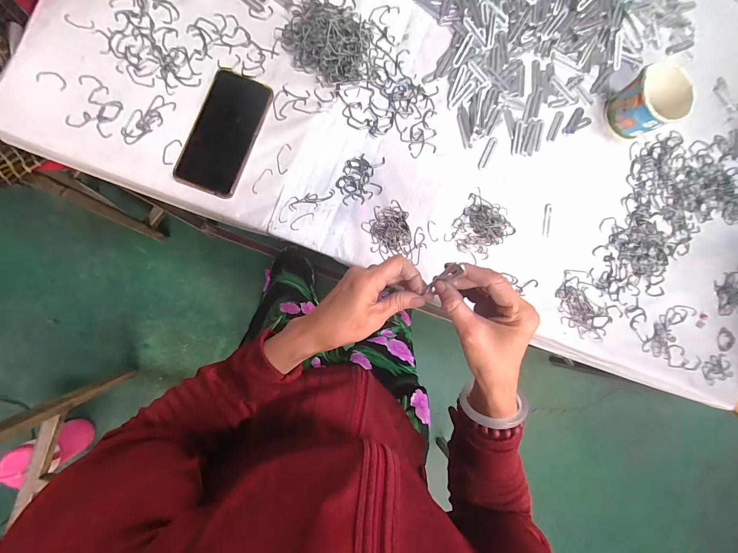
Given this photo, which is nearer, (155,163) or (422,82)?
(155,163)

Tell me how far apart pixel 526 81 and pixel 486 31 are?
0.102 metres

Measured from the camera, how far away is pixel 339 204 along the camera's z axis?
1.506ft

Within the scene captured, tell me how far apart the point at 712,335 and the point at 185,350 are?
1.457 metres

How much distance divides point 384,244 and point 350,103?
0.217 metres

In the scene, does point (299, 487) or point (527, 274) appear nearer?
point (299, 487)

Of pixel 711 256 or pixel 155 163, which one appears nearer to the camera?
pixel 155 163

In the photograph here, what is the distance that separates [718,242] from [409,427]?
63.9 cm

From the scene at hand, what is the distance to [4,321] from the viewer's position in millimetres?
1063

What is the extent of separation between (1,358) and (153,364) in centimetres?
44.9

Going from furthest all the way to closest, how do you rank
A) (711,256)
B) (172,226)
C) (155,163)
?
1. (172,226)
2. (711,256)
3. (155,163)

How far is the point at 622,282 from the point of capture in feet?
1.756

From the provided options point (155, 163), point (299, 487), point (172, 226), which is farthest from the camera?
point (172, 226)

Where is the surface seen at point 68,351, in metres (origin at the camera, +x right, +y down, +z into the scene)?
(-1.068, 0.267, 1.121)

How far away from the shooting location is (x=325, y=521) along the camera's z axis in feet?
0.672

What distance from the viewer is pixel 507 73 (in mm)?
513

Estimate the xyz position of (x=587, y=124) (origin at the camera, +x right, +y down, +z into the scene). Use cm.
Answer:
(36.6, -25.5, 53.0)

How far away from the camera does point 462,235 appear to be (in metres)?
0.488

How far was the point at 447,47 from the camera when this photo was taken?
1.640ft

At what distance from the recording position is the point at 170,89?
430 mm

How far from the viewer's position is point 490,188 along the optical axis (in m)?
0.491

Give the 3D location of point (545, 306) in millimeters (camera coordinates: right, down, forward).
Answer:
(289, 49, 516)

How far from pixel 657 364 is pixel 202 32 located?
2.919 feet
